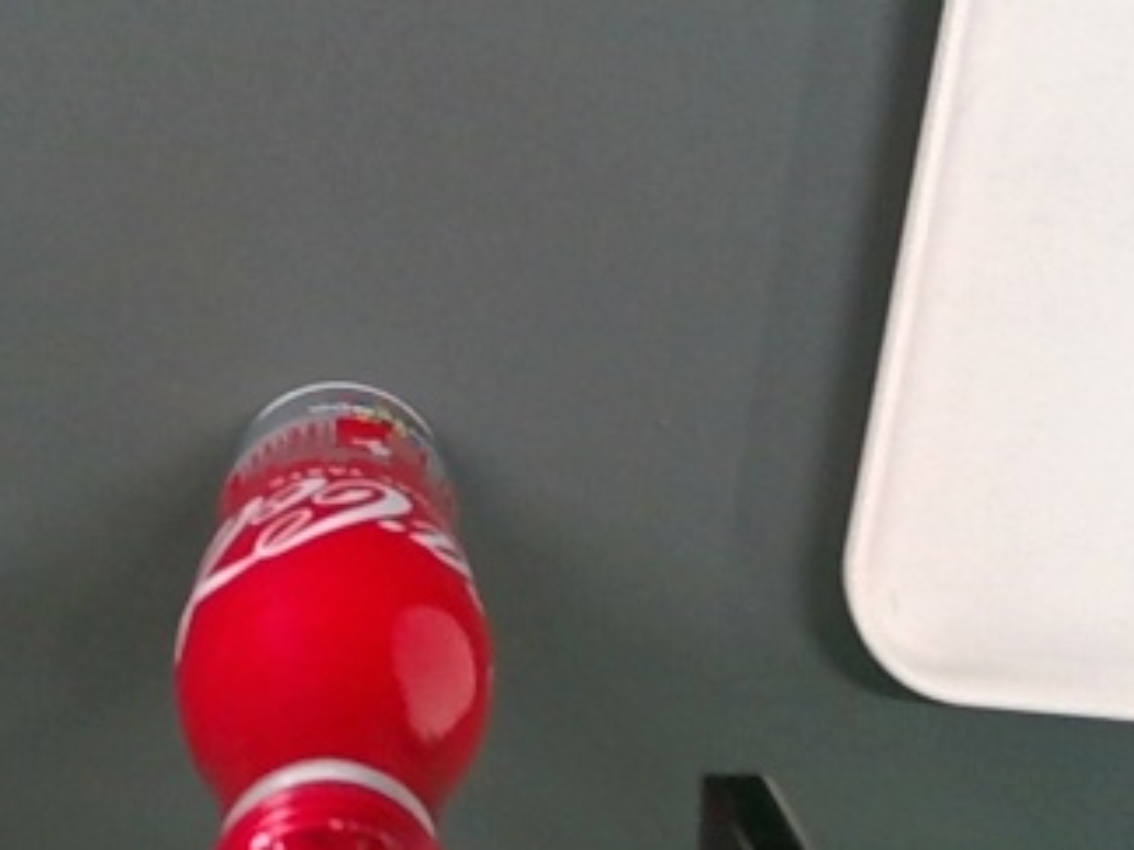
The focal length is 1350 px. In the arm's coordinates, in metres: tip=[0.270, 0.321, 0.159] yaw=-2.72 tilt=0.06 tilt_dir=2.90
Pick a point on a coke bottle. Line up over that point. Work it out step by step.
Coke bottle: at (330, 631)
Going straight down, the gripper lands at: (293, 683)
Offset right in the image ≈ 0.006 m
Offset up in the image ≈ 0.005 m
Image right, in the arm's axes = (cos(yaw), sin(yaw)) = (cos(-2.72), sin(-2.72)) = (-0.912, -0.409)
Image up, in the arm's axes = (-sin(yaw), cos(yaw)) = (0.409, -0.912)
Move = offset right × image right + offset up × image up = 0.006 × (-0.912, -0.409) + 0.005 × (0.409, -0.912) = (-0.003, -0.007) m
New position = tip + move = (0.270, 0.321) + (-0.003, -0.007) = (0.267, 0.314) m
Length of the move = √((-0.003)² + (-0.007)²) = 0.008 m
Lined up to begin with (within 0.02 m)? 0.008 < 0.02, so yes
